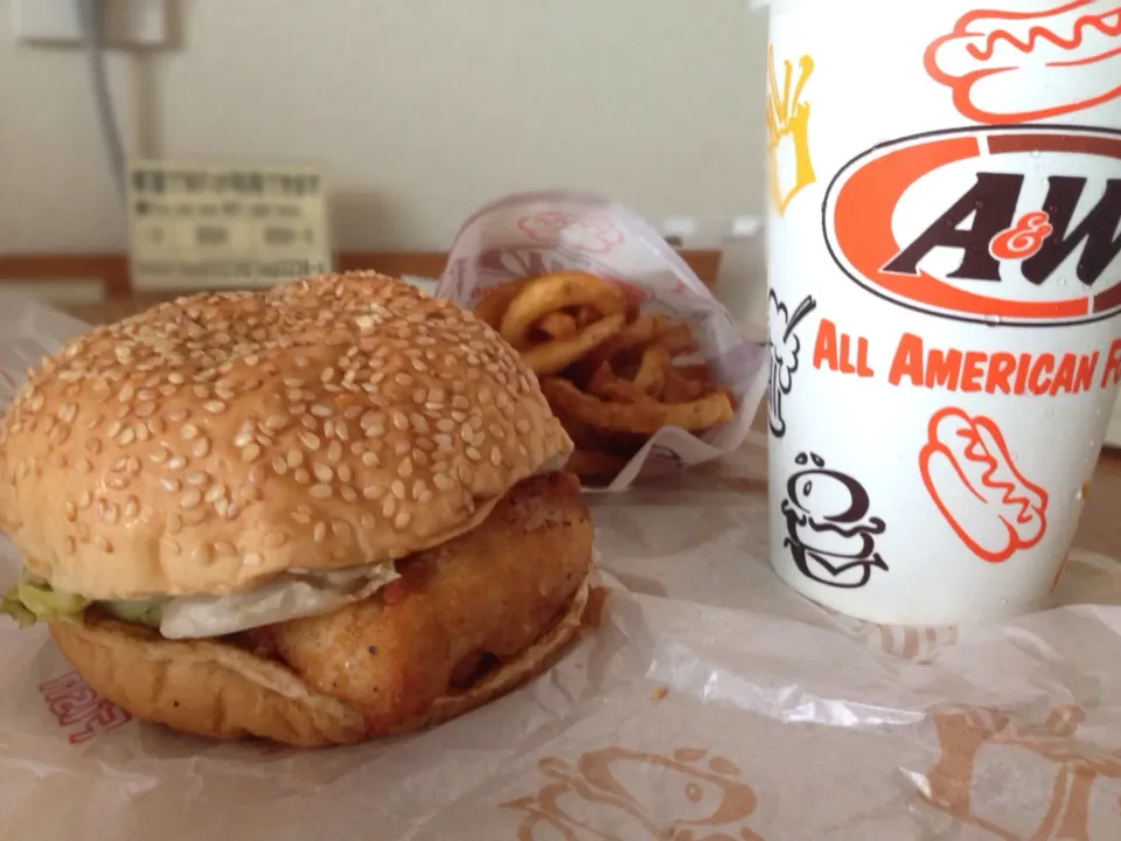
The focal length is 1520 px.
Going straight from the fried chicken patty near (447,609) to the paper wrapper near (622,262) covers 17.0 cm.
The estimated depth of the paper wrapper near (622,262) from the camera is 45.4 cm.
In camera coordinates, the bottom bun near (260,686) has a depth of 30.8 cm.
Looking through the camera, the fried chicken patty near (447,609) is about 31.3 cm away.
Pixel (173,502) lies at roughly 29.5 cm from the camera.
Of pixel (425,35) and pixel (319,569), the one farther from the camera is pixel (425,35).
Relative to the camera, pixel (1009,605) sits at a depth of 35.7 cm.
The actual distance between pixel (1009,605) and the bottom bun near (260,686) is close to 17.3 cm.
